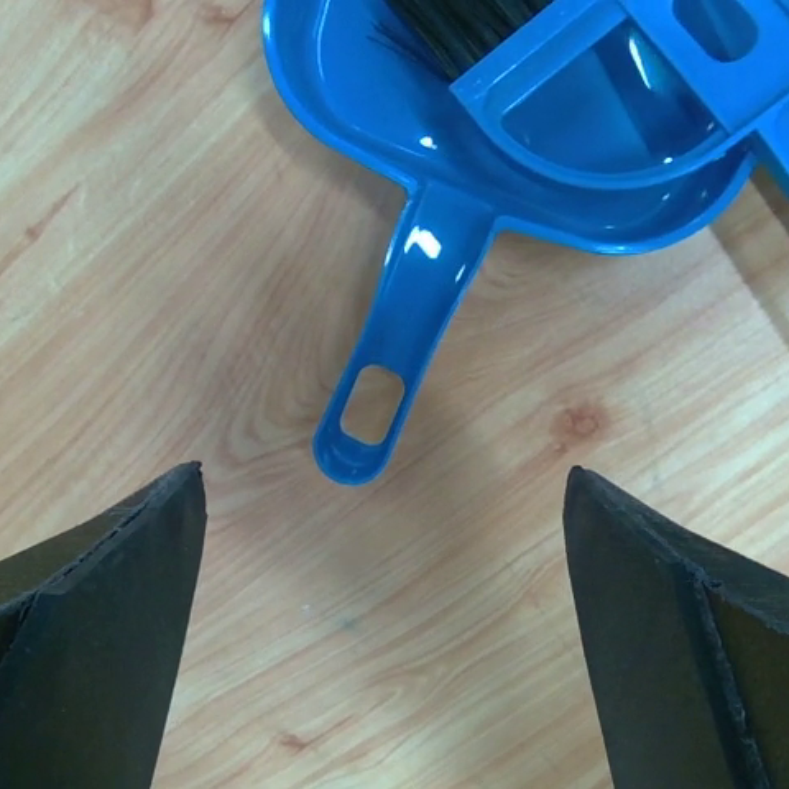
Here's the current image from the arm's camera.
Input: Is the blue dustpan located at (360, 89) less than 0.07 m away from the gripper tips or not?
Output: No
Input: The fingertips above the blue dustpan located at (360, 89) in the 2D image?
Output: No
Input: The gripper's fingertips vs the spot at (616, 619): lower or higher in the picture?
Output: Higher
